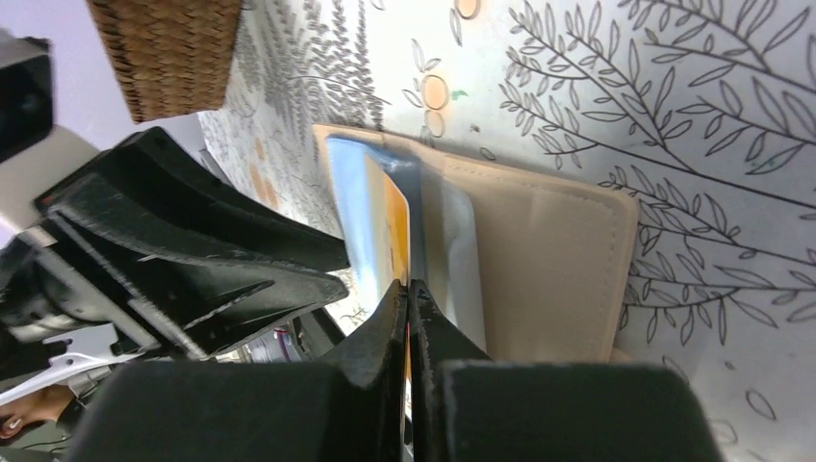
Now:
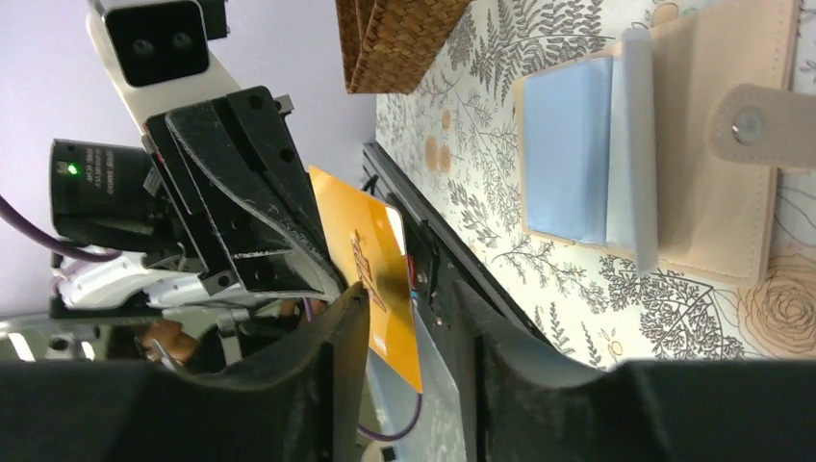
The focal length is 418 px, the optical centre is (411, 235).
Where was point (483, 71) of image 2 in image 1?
[277, 103]
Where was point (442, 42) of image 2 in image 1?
[228, 57]
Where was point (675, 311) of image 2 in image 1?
hidden
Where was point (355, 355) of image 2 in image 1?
on the gripper
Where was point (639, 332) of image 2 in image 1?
hidden
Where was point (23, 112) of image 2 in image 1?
out of view
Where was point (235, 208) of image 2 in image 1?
moved
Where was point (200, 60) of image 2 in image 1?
moved
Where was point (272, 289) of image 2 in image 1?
moved
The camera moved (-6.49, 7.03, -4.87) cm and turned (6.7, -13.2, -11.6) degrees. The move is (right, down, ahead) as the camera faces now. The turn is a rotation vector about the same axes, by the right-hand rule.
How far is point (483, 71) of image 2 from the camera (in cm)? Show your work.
Match in image 1: (277, 103)
Lens distortion: small
With the camera's turn undone = (277, 103) rotated by (-6.7, 13.2, 11.6) degrees = (402, 146)
Shift in x = 402 - 483 = -81 px
Pixels from centre = 402 - 411 = -9 px
Depth = (focal length * move right - pixels from centre * move ahead) / shift = (418 * (-6.49) - (-9) * (-4.87)) / (-81) = (-2712.82 - 43.83) / (-81) = -2756.65 / (-81) = 34.0 cm
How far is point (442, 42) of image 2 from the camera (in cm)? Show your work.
Match in image 1: (228, 57)
Lens distortion: small
With the camera's turn undone = (228, 57) rotated by (-6.7, 13.2, 11.6) degrees = (369, 100)
Shift in x = 369 - 442 = -73 px
Pixels from centre = 369 - 411 = -42 px
Depth = (focal length * move right - pixels from centre * move ahead) / shift = (418 * (-6.49) - (-42) * (-4.87)) / (-73) = (-2712.82 - 204.54) / (-73) = -2917.36 / (-73) = 40.0 cm
